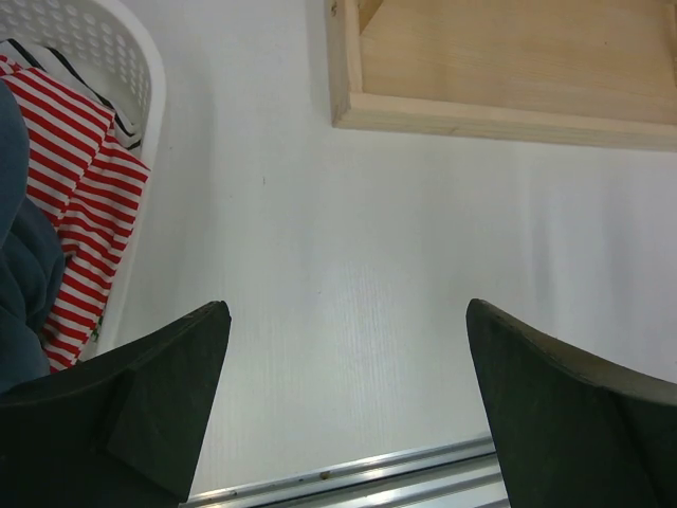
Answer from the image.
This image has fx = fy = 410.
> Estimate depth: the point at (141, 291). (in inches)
13.6 in
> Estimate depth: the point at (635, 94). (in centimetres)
56.0 cm
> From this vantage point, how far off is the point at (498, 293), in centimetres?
46.6 cm
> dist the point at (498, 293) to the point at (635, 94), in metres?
0.358 m
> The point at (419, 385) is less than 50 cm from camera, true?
yep
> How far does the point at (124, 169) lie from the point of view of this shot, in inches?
10.3 in
